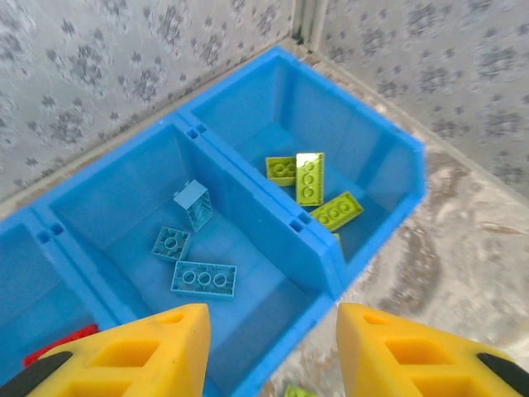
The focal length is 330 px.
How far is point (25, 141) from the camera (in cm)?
37.7
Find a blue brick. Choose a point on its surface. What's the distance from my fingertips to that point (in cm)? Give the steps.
Where the fingertips would meet: at (273, 321), depth ≈ 9.3 cm
Blue brick: at (208, 280), depth ≈ 33.3 cm
Forward = object depth − fingertip depth = 33.3 − 9.3 = 24.0 cm
Right of the fingertips ≈ -6.3 cm
Down from the fingertips ≈ 4.9 cm
Total distance = √(forward² + right² + down²) = √(24.0² + (-6.3)² + 4.9²) = 25.3 cm
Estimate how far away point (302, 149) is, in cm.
44.6
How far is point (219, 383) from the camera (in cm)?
31.0
